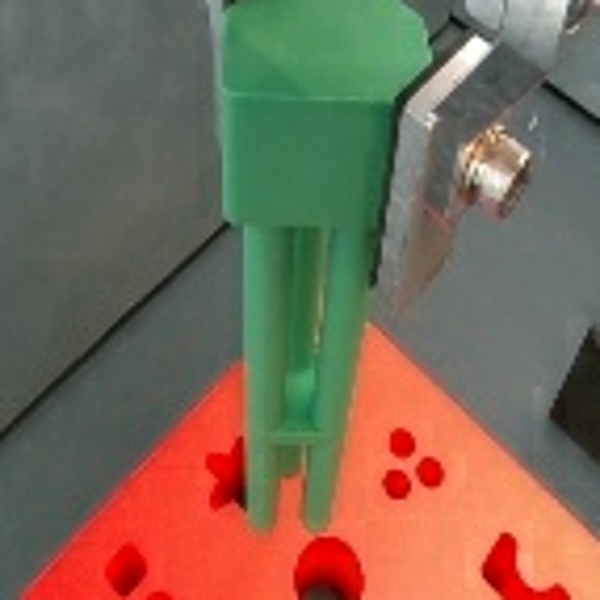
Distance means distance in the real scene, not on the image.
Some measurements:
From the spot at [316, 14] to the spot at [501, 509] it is 277 millimetres.
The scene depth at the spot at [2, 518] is 394 millimetres.
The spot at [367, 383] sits 391 millimetres from the camera.
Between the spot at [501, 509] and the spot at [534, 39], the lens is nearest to the spot at [534, 39].
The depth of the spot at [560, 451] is 431 millimetres.
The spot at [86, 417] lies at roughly 429 millimetres from the camera.
